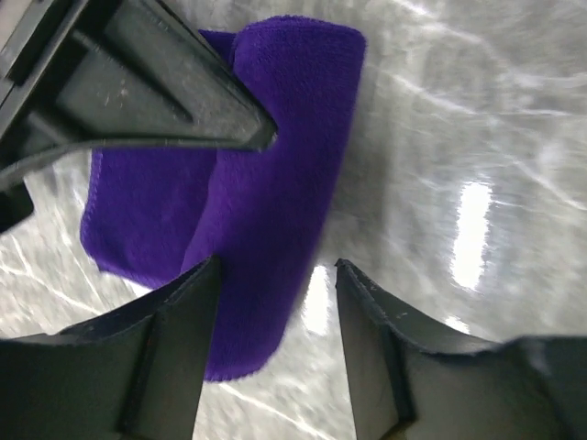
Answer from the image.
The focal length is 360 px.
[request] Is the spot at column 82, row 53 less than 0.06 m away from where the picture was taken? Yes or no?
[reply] no
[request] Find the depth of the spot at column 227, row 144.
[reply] about 14.7 cm
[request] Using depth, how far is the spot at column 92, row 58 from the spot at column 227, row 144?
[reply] about 5.7 cm
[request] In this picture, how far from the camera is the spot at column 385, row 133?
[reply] about 17.4 cm
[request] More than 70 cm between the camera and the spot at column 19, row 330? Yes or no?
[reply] no
